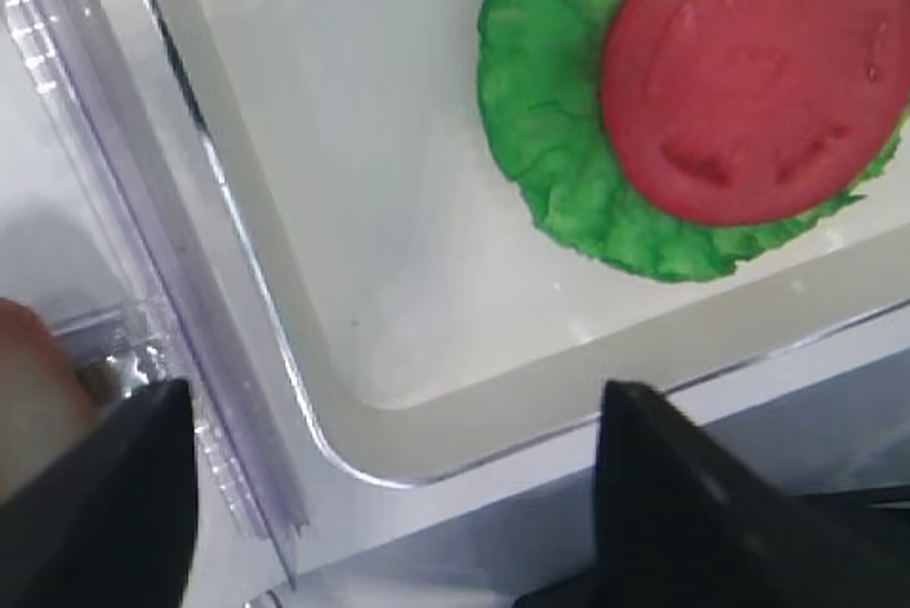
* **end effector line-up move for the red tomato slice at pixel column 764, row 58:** 9.0 centimeters to the right, 2.0 centimeters up
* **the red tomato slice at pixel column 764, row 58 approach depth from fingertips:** 12.0 centimeters
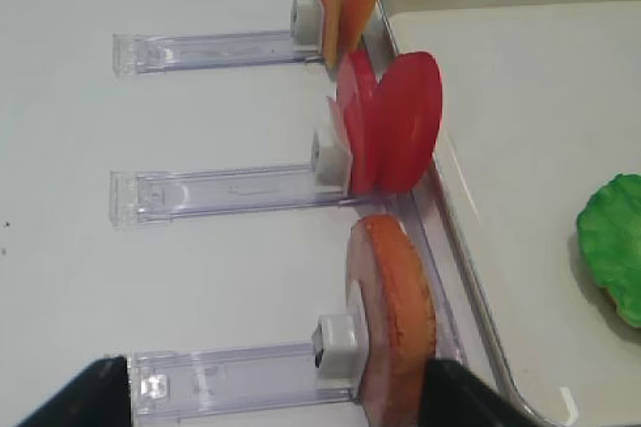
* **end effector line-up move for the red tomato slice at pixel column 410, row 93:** 7.5 centimeters to the right, 1.5 centimeters up
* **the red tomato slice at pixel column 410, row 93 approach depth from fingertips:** 24.1 centimeters
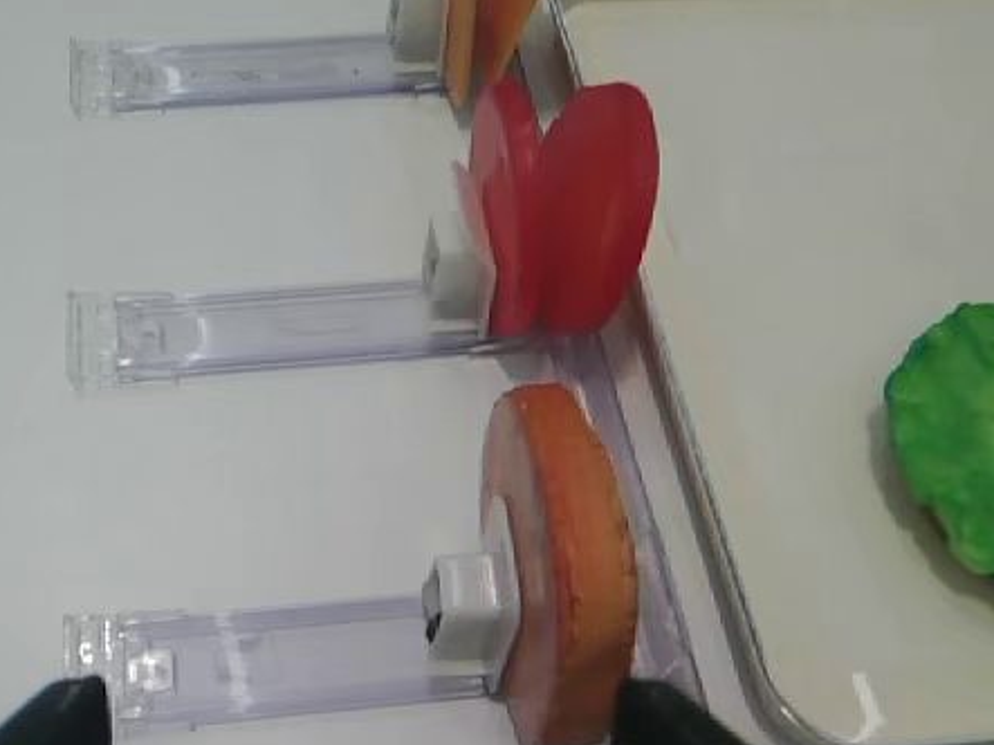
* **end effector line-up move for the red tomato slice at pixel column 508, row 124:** 5.0 centimeters to the right, 4.4 centimeters up
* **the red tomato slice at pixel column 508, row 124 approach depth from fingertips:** 25.2 centimeters
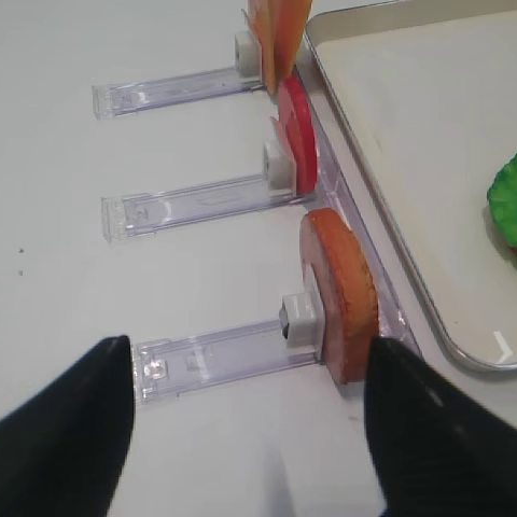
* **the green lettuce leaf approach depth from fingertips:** 25.3 centimeters
